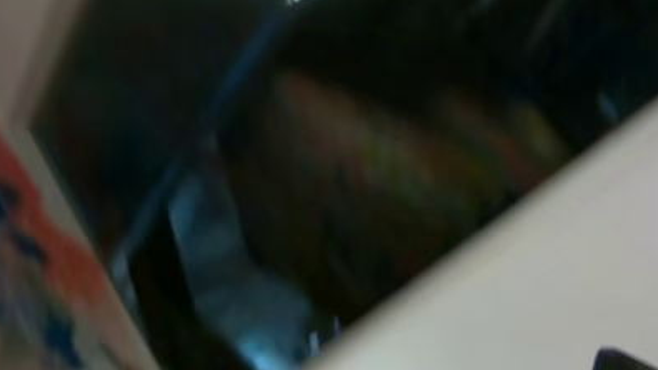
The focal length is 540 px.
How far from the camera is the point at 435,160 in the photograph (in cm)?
208.8

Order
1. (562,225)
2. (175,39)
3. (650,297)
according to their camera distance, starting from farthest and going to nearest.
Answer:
(175,39)
(562,225)
(650,297)

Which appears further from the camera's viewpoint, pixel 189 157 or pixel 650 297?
pixel 189 157

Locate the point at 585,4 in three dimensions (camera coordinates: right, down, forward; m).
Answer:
(0.946, -0.667, 2.089)

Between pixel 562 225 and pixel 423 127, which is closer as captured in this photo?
pixel 562 225

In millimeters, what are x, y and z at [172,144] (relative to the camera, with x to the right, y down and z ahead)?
(-624, -161, 2127)

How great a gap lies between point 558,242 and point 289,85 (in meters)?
1.663

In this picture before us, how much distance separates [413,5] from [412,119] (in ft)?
1.646

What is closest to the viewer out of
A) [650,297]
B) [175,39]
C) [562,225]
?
[650,297]

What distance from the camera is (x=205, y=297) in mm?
2076

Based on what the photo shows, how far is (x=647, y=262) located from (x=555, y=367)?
0.499 ft

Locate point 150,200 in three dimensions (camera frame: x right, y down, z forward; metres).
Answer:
(-0.701, 0.063, 2.082)

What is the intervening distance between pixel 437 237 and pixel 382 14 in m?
0.946

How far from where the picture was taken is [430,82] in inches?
84.67

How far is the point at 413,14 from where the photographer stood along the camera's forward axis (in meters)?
2.270

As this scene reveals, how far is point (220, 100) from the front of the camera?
216.2 centimetres

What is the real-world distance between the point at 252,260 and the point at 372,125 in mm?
704

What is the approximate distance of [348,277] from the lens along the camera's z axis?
6.689 feet

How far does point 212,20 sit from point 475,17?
103.0 cm

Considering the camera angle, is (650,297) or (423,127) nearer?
(650,297)

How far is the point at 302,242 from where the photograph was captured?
2.086m

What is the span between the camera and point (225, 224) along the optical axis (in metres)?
2.134

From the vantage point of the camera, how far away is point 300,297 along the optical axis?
80.78 inches
